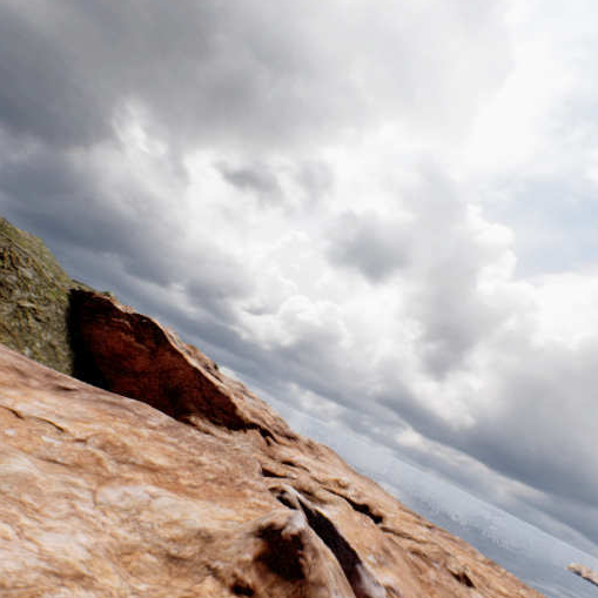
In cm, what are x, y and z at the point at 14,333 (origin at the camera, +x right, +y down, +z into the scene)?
(-2368, 303, 3349)

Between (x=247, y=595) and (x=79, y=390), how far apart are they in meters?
19.6

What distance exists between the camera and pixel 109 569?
11.8 metres

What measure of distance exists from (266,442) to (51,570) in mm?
37110

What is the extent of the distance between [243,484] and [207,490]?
2.71 m

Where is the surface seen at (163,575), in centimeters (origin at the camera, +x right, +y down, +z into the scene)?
(-467, 970, 1315)

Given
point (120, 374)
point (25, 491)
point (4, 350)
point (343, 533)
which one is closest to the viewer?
point (25, 491)

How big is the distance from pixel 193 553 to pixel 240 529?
2.62 m

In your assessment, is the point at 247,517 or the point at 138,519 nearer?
the point at 138,519

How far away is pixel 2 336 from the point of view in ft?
105

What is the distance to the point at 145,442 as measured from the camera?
23241mm

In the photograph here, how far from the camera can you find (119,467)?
19.9 meters

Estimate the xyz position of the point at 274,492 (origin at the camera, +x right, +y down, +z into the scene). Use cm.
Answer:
(-145, 1216, 2310)

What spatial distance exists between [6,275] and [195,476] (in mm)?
29065

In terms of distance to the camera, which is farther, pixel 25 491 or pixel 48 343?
pixel 48 343

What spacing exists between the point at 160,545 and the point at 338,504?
15737 millimetres

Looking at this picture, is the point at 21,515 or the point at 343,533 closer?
the point at 21,515

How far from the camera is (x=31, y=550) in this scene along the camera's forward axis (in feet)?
32.9

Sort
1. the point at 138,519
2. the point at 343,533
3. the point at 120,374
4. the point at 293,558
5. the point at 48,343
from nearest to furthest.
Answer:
the point at 293,558 → the point at 138,519 → the point at 343,533 → the point at 48,343 → the point at 120,374

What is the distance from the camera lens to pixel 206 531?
1564 cm

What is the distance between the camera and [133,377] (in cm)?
4046

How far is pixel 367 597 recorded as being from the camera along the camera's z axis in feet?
63.5

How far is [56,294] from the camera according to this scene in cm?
4207
